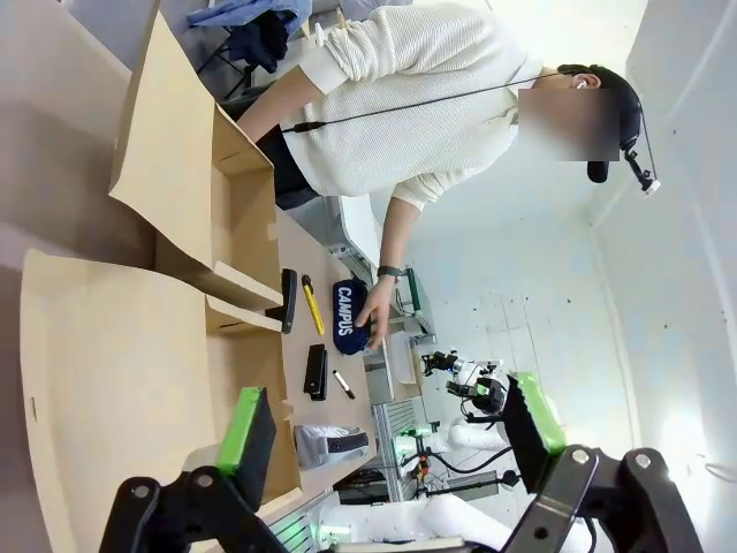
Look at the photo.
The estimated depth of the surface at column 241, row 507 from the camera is 3.3 inches.
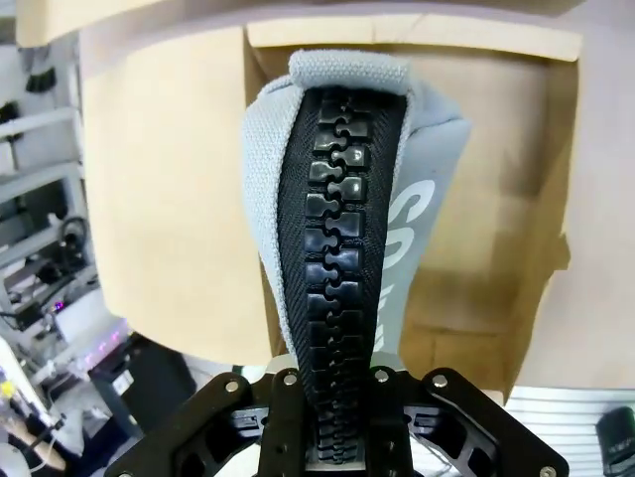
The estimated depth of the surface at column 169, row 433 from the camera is 3.4 inches.
